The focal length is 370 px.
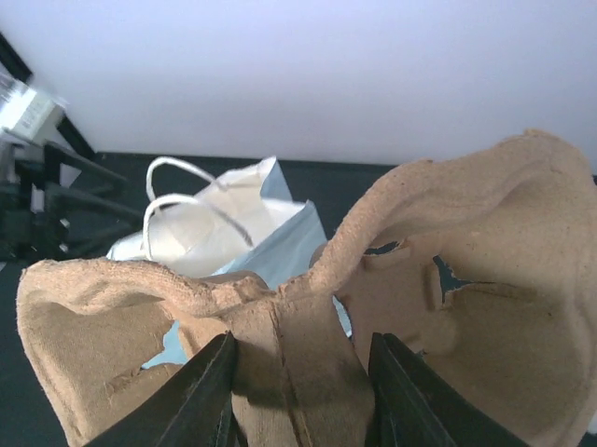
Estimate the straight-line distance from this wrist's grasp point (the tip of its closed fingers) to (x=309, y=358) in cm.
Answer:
1.0

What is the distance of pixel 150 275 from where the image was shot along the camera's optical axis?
9.5cm

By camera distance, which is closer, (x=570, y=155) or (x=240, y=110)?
(x=570, y=155)

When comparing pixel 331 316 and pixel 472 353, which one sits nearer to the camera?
pixel 331 316

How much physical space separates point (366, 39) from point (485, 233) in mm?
498

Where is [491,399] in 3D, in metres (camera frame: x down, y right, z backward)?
(0.066, 0.075, -0.137)

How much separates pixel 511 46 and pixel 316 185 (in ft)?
1.23

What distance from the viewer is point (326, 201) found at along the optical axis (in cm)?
68.4

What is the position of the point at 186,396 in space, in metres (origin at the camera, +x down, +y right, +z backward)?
(0.029, -0.018, -0.062)

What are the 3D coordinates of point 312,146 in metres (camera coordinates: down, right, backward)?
(-0.160, 0.035, -0.750)

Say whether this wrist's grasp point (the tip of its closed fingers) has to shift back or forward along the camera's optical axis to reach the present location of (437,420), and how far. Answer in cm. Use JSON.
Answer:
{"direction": "back", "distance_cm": 4.1}

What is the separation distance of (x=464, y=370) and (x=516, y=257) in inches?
1.95

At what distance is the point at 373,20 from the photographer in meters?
0.52

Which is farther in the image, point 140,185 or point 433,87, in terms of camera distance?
point 140,185

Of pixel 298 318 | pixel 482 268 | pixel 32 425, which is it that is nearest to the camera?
pixel 298 318

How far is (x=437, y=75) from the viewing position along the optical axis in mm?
565

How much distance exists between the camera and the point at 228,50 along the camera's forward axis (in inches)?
24.41

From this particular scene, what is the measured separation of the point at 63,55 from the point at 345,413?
879mm

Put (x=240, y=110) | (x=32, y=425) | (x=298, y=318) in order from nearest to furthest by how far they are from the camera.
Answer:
(x=298, y=318), (x=32, y=425), (x=240, y=110)

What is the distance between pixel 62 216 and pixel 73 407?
184 millimetres

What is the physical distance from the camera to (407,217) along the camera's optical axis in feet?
0.34

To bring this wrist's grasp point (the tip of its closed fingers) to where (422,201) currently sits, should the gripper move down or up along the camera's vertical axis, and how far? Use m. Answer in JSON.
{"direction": "up", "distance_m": 0.039}

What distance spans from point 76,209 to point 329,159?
56.3 centimetres

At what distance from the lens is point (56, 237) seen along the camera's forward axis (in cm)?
27.5

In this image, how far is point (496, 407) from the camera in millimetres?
135

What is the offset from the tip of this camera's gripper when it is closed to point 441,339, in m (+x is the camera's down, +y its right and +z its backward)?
(0.014, 0.058, -0.055)

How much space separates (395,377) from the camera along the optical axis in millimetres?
73
